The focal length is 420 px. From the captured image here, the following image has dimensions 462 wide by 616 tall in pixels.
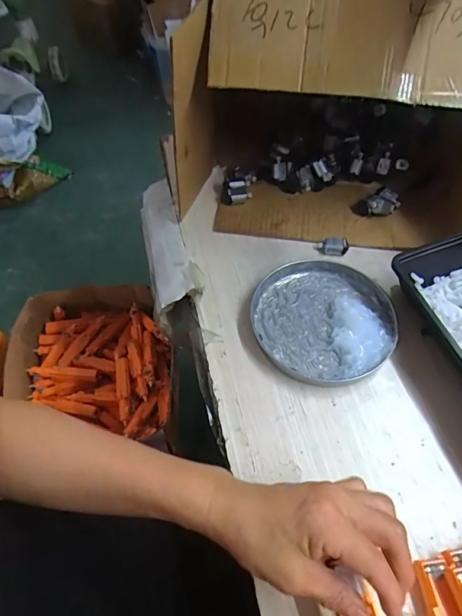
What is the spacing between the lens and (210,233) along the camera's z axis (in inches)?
20.44

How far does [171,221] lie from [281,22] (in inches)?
9.48

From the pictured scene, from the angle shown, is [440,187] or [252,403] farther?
[440,187]

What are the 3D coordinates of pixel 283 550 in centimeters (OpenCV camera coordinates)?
(2.9, 13.7, 23.7)

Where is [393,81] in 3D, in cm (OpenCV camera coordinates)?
(14.9, -20.8, 38.4)

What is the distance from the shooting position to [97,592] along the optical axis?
1.058ft

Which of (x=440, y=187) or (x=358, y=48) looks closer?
(x=358, y=48)

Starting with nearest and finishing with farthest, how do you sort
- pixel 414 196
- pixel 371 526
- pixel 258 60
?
pixel 371 526 < pixel 258 60 < pixel 414 196

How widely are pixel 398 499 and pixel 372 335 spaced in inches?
5.78

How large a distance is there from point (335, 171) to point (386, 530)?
1.438 feet

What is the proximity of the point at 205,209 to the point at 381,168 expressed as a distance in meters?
0.241

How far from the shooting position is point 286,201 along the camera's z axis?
1.779ft

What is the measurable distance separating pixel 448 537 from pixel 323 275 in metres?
0.271

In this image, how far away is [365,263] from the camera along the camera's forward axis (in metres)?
0.499

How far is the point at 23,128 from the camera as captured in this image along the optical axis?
1.342 meters

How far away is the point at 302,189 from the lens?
1.790ft

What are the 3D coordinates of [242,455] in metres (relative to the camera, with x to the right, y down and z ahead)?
(0.010, 0.129, 0.365)

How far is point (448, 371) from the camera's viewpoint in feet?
1.352

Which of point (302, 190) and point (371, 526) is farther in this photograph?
point (302, 190)

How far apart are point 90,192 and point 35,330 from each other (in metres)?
0.863

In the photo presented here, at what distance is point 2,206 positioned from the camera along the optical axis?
1509mm

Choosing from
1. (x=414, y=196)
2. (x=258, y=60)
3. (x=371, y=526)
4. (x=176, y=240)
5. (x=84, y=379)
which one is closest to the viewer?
(x=371, y=526)

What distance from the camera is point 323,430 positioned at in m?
0.379
